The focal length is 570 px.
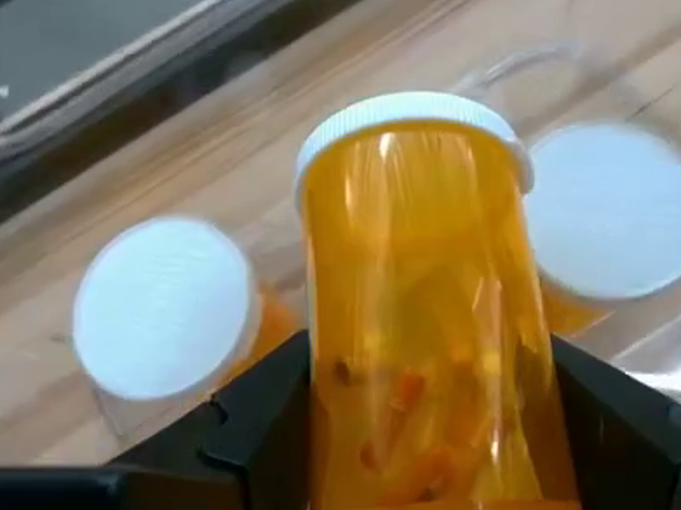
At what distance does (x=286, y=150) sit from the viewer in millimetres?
234

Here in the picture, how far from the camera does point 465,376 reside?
77mm

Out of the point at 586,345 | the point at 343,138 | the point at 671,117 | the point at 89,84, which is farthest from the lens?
the point at 89,84

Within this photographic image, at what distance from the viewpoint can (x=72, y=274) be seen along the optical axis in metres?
0.231

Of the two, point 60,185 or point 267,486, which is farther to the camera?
point 60,185

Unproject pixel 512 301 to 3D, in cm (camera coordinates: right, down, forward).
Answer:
(2.6, 0.7, 8.4)

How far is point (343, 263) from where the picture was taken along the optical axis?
0.089 meters

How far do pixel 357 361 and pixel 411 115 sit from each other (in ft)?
0.138

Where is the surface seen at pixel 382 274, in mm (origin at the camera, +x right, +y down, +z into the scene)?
(6, 3, 85)

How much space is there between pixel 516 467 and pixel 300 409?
1.22 inches

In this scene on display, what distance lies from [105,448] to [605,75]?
0.782 ft

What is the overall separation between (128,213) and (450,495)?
7.81 inches

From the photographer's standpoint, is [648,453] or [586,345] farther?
[586,345]

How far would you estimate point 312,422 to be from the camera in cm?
8.4

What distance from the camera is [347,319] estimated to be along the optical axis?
85 mm

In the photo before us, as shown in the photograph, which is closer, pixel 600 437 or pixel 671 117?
pixel 600 437

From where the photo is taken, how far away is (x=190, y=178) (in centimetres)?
23.7

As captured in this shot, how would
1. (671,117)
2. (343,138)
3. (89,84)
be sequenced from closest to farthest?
(343,138), (671,117), (89,84)

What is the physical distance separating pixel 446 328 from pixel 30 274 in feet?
0.684

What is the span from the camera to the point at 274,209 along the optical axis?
0.742ft

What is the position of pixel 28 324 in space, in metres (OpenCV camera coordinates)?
(-0.122, 0.027, 0.228)

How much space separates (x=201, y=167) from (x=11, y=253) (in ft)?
0.278

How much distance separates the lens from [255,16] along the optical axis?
24.0 cm
